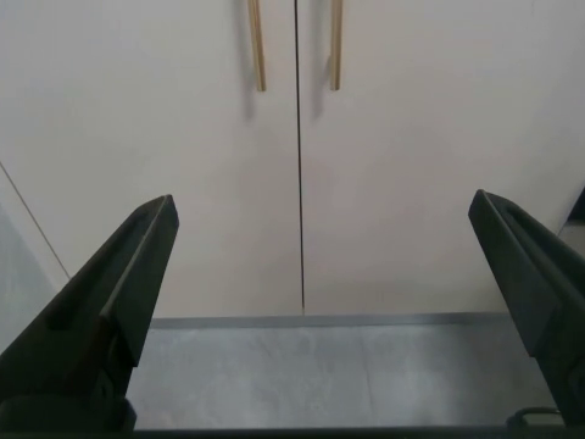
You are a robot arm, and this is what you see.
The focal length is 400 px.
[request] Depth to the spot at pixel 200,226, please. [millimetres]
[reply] 617 mm.
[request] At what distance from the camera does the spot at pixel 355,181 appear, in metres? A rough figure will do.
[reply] 0.57 m.
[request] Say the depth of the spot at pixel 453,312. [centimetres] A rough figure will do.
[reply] 79 cm.
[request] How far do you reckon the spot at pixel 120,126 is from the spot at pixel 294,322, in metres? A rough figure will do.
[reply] 0.57 m.
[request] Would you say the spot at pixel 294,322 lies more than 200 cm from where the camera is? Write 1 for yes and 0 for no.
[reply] 0
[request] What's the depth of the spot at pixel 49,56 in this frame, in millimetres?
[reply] 442 mm.
